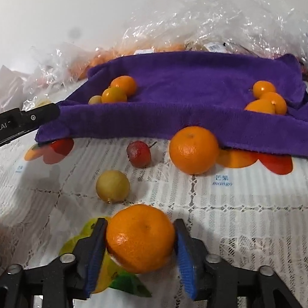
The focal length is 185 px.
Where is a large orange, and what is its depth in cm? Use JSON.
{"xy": [194, 150], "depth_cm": 13.4}
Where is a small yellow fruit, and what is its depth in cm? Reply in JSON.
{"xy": [113, 186], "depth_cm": 14.0}
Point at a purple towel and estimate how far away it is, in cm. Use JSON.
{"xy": [197, 92], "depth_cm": 23.0}
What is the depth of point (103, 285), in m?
0.109
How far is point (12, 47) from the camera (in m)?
0.456
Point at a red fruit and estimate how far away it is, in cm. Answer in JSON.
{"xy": [138, 154], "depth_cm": 16.1}
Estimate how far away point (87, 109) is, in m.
0.202
